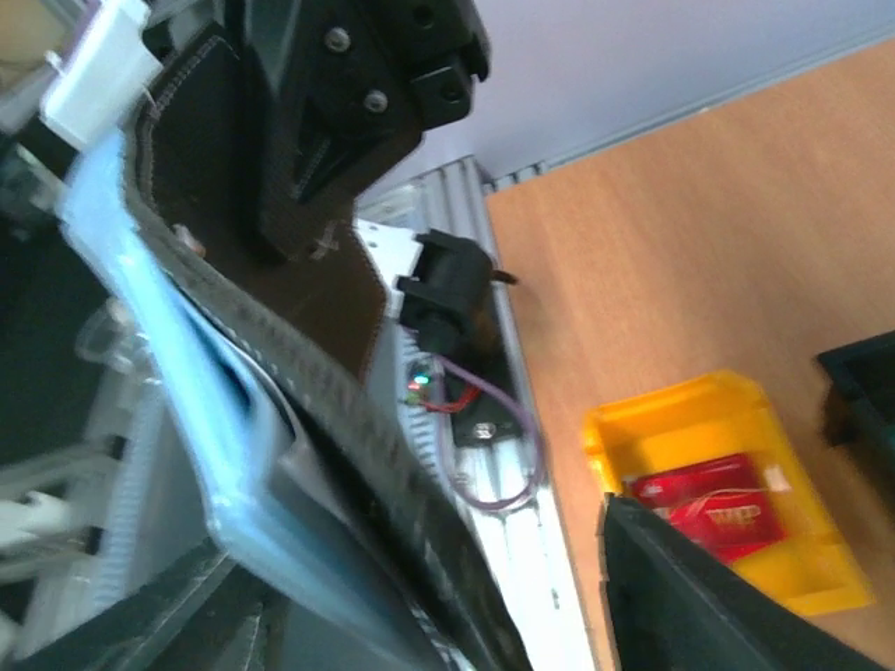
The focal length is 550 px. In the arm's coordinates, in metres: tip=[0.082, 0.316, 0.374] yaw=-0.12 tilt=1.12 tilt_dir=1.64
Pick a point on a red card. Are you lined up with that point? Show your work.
Red card: pixel (706, 506)
Where the gripper would land, going straight down: (447, 526)
Gap right in the picture ≈ 0.071 m
Gap up in the picture ≈ 0.106 m
Picture right, in the arm's axes = (cos(yaw), sin(yaw)) = (cos(-0.12), sin(-0.12)) = (0.993, -0.120)
Picture up, in the arm's axes = (-sin(yaw), cos(yaw)) = (0.120, 0.993)
Move = gap right × picture right + gap up × picture up = 0.071 × (0.993, -0.120) + 0.106 × (0.120, 0.993) = (0.083, 0.097) m
New position = tip + move = (0.082, 0.316) + (0.083, 0.097) = (0.165, 0.413) m
Length of the move = √(0.083² + 0.097²) = 0.128 m
Lined up (within 0.02 m)? 0.128 ≥ 0.02, so no
